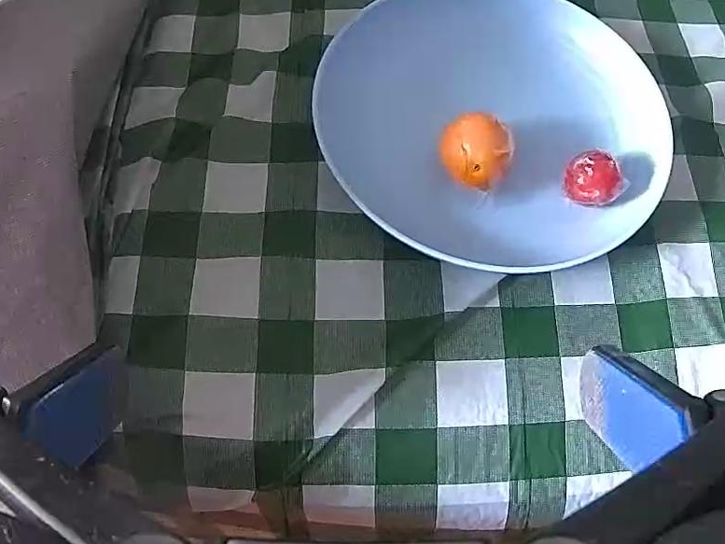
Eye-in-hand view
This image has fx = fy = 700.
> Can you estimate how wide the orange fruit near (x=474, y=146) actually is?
About 0.036 m, judging by the image.
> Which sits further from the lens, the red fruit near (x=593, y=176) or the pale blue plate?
The pale blue plate is further.
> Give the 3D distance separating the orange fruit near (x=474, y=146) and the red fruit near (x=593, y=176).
Approximately 0.065 m.
